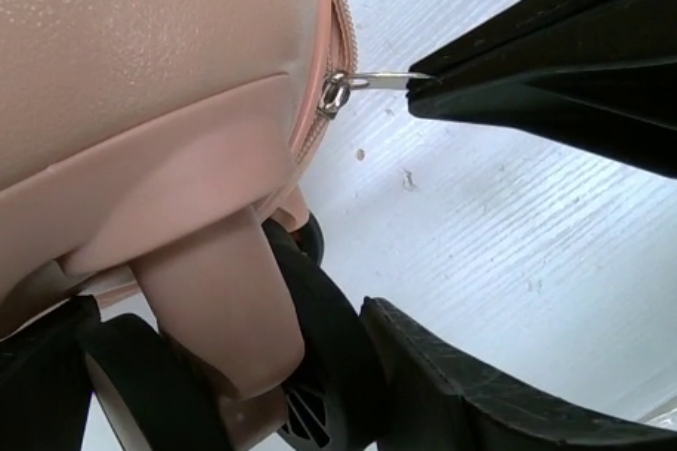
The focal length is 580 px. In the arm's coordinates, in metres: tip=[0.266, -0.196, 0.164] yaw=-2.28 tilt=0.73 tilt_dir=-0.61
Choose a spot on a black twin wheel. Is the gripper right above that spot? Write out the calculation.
Black twin wheel: at (176, 450)
Going straight down, the gripper lands at: (229, 307)
Offset right in the picture: about -0.002 m
Offset up in the picture: about -0.010 m
Picture right, in the arm's axes = (cos(yaw), sin(yaw)) = (cos(-2.28), sin(-2.28)) = (-0.651, -0.759)
Picture up, in the arm's axes = (-sin(yaw), cos(yaw)) = (0.759, -0.651)
Move = offset right * picture right + offset up * picture up = -0.002 * (-0.651, -0.759) + (-0.010) * (0.759, -0.651) = (-0.006, 0.008) m
Goal = tip + move = (0.266, -0.196) + (-0.006, 0.008) = (0.260, -0.188) m
Distance to move = sqrt((-0.006)^2 + 0.008^2) = 0.010 m
Lined up (within 0.02 m)? 0.010 < 0.02, so yes
